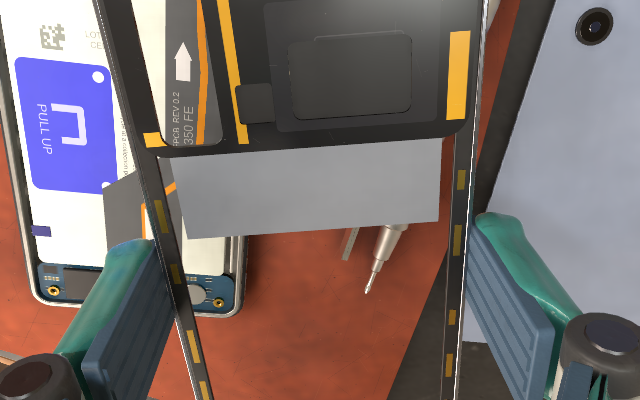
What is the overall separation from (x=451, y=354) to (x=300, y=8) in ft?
0.337

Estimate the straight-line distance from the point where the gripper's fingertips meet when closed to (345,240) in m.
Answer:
0.047

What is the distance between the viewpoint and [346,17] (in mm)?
105

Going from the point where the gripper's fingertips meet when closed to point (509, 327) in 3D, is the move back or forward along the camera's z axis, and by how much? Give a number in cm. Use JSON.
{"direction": "back", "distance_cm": 2.6}

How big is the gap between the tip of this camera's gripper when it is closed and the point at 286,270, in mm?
58

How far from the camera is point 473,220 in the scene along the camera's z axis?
0.132 metres

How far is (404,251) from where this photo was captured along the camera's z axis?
18.9 cm

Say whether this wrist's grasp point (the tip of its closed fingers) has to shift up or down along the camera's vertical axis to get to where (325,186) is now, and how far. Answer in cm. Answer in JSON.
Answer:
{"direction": "up", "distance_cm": 2.4}

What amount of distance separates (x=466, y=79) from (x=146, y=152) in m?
0.073

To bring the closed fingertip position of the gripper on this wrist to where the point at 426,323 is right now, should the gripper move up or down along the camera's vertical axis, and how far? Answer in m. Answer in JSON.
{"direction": "down", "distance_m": 0.029}

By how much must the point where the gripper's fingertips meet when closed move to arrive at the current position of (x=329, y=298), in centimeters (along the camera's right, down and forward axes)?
(0.4, 1.7, 6.3)

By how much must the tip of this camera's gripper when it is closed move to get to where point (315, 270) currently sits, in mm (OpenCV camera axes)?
(-1, 6, 57)

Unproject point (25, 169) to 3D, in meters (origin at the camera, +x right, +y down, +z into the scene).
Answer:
(-0.092, -0.010, 0.162)

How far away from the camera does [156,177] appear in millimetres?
121

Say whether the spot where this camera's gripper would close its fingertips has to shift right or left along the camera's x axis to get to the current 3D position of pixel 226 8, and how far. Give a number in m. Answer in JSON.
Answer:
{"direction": "left", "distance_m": 0.018}

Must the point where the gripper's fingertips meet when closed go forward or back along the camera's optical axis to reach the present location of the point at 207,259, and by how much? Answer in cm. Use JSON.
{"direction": "forward", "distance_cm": 4.5}

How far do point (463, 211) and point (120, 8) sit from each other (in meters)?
0.088

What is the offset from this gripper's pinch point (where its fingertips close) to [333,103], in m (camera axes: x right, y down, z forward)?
(0.004, -0.042, -0.021)

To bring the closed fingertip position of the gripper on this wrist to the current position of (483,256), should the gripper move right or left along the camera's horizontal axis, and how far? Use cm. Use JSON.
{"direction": "right", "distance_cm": 3.9}

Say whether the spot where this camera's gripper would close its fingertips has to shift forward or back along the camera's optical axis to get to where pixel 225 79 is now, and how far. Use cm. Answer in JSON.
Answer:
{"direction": "back", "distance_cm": 2.4}
